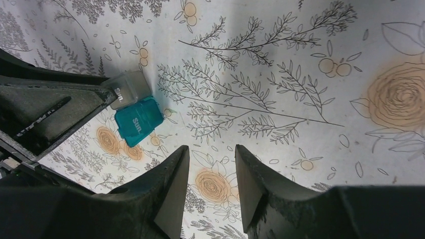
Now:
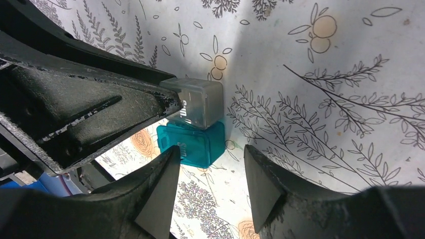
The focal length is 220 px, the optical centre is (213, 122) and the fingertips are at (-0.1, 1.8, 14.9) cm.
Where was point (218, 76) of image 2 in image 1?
[145, 63]
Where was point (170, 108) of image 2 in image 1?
[108, 99]
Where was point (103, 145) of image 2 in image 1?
[64, 133]
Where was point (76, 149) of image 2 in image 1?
[44, 143]
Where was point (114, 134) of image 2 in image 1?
[71, 126]
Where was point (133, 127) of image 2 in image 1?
[85, 117]
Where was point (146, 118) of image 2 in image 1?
[93, 109]
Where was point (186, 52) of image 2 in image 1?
[121, 53]
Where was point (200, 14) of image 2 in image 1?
[122, 24]
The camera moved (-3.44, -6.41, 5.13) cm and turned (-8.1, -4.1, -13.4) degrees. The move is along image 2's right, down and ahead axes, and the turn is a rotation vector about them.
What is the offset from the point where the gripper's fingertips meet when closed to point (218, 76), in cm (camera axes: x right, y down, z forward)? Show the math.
Same point in image 1: (145, 63)
Lens distortion: small
With the camera's turn undone = (145, 63) rotated by (8.1, 4.1, 13.4) degrees = (178, 17)
Parallax in y = 17 − 76 = -59 px
Pixels from centre = 17 − 122 = -105 px
Depth = (focal length × move down − pixels from centre × move ahead) ÷ parallax = (220 × (-6.41) − (-105) × 5.13) ÷ (-59) = (-1410.2 − (-538.65)) ÷ (-59) = -871.55 ÷ (-59) = 14.8 cm
Right of the camera = (x − centre x) × depth ÷ focal length = (218 − 213) × 14.8 ÷ 220 = 0.3 cm
Down from the camera = (y − centre y) × depth ÷ focal length = (76 − 122) × 14.8 ÷ 220 = -3.1 cm
Offset = (right, down, depth) − fingertips = (0.3, -3.1, 14.8) − (-0.1, 1.8, 14.9) = (0.4, -4.9, -0.1) cm
Between the fingers? no
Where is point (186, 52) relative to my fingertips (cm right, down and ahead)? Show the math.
Same point in image 1: (121, 53)
Lens distortion: small
With the camera's turn undone = (121, 53) rotated by (8.1, 4.1, 13.4) degrees = (156, 1)
Parallax in y = 1 − 52 = -51 px
Pixels from centre = 1 − 122 = -121 px
Depth = (focal length × move down − pixels from centre × move ahead) ÷ parallax = (220 × (-6.41) − (-121) × 5.13) ÷ (-51) = (-1410.2 − (-620.73)) ÷ (-51) = -789.47 ÷ (-51) = 15.5 cm
Right of the camera = (x − centre x) × depth ÷ focal length = (186 − 213) × 15.5 ÷ 220 = -1.9 cm
Down from the camera = (y − centre y) × depth ÷ focal length = (52 − 122) × 15.5 ÷ 220 = -4.9 cm
Offset = (right, down, depth) − fingertips = (-1.9, -4.9, 15.5) − (-0.1, 1.8, 14.9) = (-1.8, -6.7, 0.6) cm
Between the fingers? no
